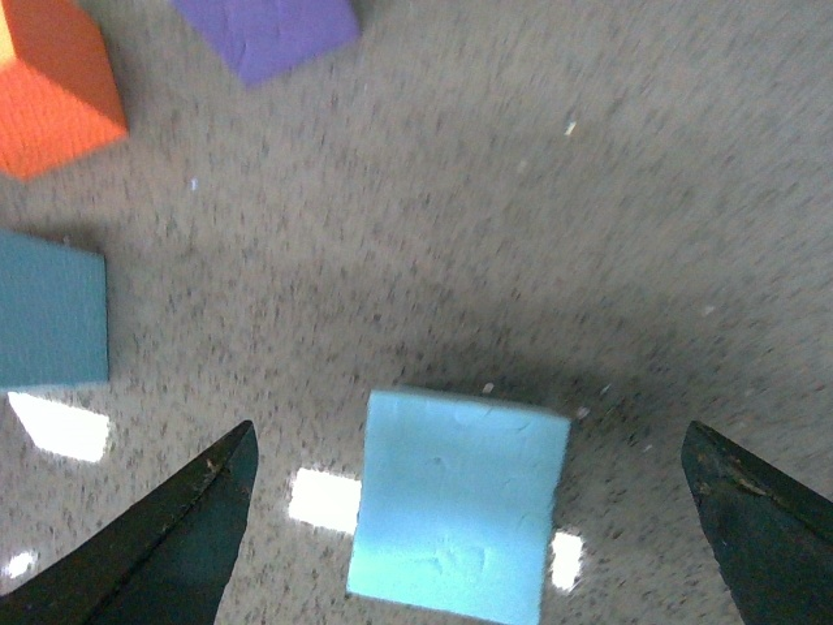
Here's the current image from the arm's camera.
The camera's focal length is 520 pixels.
How big is the sideways gap from the hand to the blue block seen at 54,285, and which way? About 15.3 cm to the left.
